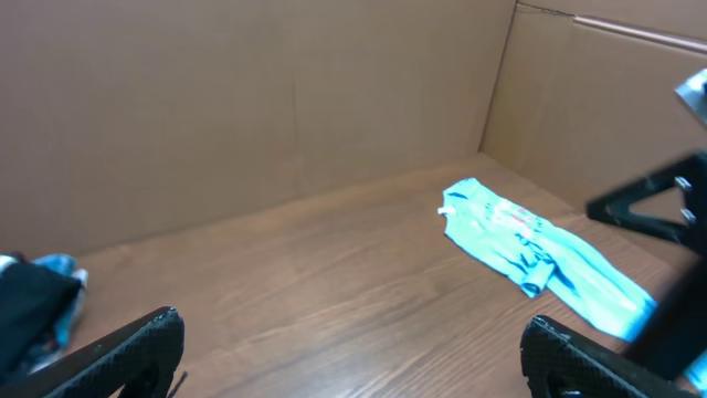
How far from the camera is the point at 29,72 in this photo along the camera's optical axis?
0.592 meters

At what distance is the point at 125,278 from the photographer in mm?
755

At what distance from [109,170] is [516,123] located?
3.592ft

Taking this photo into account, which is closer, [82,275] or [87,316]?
[87,316]

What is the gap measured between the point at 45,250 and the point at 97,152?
26.1 cm

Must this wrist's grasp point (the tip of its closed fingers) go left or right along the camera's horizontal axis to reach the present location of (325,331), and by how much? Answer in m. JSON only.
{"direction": "left", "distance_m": 0.054}

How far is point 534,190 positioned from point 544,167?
0.250 feet

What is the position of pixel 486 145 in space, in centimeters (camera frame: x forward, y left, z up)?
(124.3, -45.7, 18.8)

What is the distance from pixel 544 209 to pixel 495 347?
0.513 meters

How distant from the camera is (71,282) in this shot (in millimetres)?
608

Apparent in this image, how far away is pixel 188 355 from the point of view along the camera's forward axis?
618 mm

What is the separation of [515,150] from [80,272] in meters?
1.204

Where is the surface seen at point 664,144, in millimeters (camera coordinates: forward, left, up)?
(799, -697, 124)

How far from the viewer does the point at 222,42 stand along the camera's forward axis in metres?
0.703

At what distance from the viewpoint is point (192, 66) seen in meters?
0.701

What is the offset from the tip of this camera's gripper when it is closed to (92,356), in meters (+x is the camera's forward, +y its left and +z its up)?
(-0.030, 0.047, 0.005)

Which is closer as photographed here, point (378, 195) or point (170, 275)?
point (170, 275)

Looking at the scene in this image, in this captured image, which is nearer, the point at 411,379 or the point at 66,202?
the point at 411,379

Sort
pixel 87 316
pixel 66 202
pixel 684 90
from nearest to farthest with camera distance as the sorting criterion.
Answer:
pixel 684 90
pixel 87 316
pixel 66 202

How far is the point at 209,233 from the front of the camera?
34.61 inches

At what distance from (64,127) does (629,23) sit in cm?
119.1

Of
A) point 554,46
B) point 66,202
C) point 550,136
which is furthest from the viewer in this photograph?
point 550,136

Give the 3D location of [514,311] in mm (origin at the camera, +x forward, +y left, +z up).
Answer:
(716, -320, -224)

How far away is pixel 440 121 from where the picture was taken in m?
1.100

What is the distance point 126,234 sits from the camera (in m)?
0.826

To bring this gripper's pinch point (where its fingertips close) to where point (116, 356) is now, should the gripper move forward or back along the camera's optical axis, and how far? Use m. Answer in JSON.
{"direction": "back", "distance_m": 0.026}

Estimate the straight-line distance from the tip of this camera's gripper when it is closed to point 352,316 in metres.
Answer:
0.630
